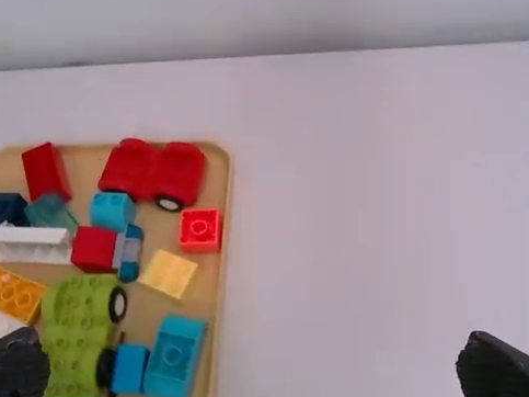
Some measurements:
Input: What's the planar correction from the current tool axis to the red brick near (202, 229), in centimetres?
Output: 4.1 cm to the left and 11.1 cm down
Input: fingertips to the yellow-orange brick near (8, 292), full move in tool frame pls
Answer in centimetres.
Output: 20.4 cm to the left, 15.5 cm down and 21.7 cm forward
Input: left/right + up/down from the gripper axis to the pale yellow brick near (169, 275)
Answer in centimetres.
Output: 6.5 cm to the left and 13.3 cm down
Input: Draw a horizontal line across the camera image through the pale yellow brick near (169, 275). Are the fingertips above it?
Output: no
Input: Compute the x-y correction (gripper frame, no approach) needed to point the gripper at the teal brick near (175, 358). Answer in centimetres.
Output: 5.4 cm to the left and 16.7 cm down
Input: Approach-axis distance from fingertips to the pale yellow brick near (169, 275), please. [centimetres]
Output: 21.1 cm
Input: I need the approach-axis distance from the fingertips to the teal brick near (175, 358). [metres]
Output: 0.157 m
